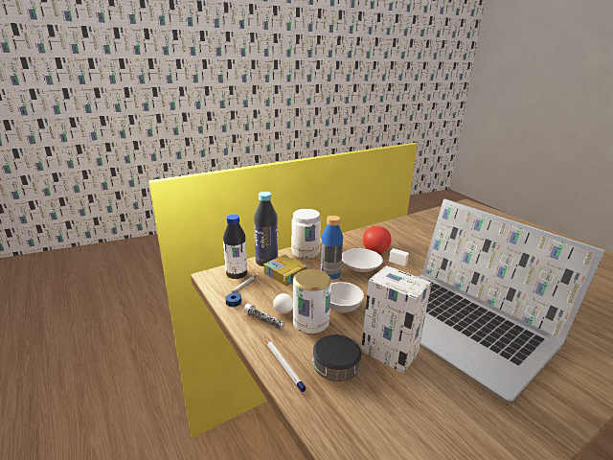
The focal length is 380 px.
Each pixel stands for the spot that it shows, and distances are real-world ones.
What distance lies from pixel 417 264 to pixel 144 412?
139.1 centimetres

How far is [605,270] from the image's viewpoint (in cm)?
100.0

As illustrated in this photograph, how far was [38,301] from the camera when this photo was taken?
236.8cm

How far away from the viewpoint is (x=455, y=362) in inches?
26.57

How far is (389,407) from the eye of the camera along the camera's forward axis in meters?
0.601

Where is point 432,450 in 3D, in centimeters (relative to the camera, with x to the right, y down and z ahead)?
(17.8, 31.2, 53.7)

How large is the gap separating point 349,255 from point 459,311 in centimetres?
31.5

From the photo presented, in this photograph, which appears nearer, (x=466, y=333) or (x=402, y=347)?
(x=402, y=347)

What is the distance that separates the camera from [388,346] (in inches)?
26.22

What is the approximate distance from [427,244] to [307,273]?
1.671 feet

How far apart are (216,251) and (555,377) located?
0.990 meters

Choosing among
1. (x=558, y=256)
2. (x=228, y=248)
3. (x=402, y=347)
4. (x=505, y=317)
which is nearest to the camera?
(x=402, y=347)

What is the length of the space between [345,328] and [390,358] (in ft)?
0.408

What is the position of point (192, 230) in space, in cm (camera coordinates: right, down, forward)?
(-36.4, 0.2, 121.9)

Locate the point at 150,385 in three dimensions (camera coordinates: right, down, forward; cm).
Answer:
(-73.5, 73.5, 179.5)

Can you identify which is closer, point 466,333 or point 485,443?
point 485,443

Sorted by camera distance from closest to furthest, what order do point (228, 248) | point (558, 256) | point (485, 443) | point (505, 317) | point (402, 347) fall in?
point (485, 443) < point (402, 347) < point (558, 256) < point (505, 317) < point (228, 248)

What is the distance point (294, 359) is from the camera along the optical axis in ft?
2.263

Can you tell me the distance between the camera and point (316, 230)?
3.259ft

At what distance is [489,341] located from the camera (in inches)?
28.54

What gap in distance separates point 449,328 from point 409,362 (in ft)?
0.453

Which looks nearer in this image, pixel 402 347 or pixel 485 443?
pixel 485 443

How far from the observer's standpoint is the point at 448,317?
2.587 feet
